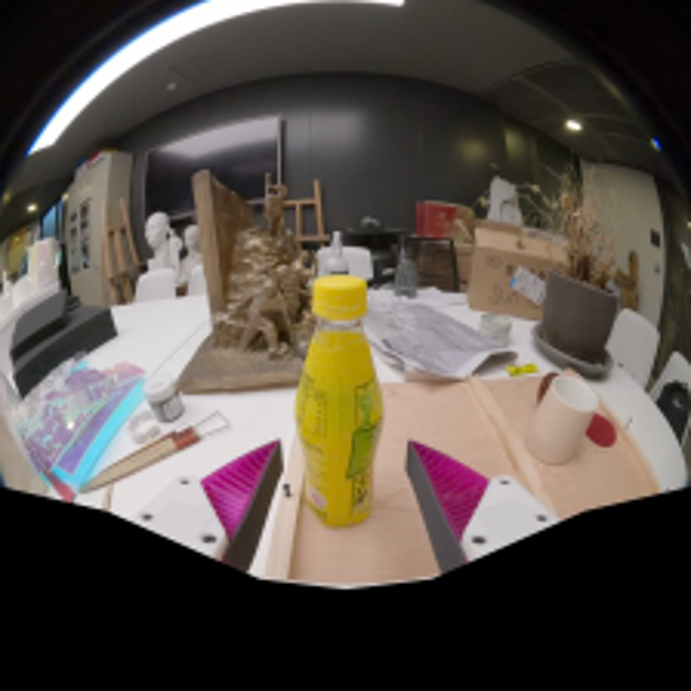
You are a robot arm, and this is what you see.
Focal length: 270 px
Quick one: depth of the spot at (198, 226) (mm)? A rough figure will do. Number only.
422

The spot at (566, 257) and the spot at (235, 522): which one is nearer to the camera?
spot at (235, 522)

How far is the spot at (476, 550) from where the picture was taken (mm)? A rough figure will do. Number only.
57

